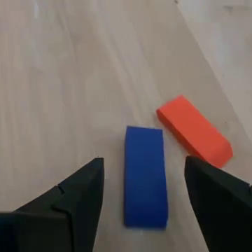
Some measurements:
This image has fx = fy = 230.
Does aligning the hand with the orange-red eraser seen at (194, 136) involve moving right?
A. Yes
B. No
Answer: A
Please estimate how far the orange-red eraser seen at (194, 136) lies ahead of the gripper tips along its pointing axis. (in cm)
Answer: 1.9 centimetres
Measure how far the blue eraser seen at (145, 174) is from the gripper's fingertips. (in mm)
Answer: 5 millimetres
